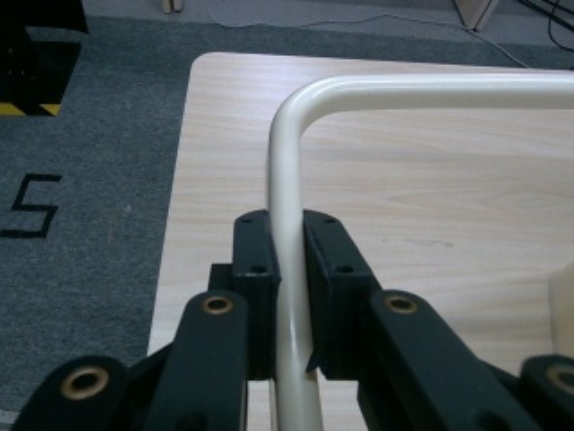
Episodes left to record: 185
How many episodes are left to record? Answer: There are 185 episodes left to record.
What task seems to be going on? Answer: The robot seems to be gripping a cream bar, perhaps to lift or move what it's attached to.
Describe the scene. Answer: A black gripper holds a smooth, cream-coloured bent bar above a light wood-grain table. Around the table is a grey-blue carpet with black tape markings, and some cables lie on the floor at the top of the view.
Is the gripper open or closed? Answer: The gripper is closed around a cream-coloured bar.
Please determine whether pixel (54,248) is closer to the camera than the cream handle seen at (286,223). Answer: No.
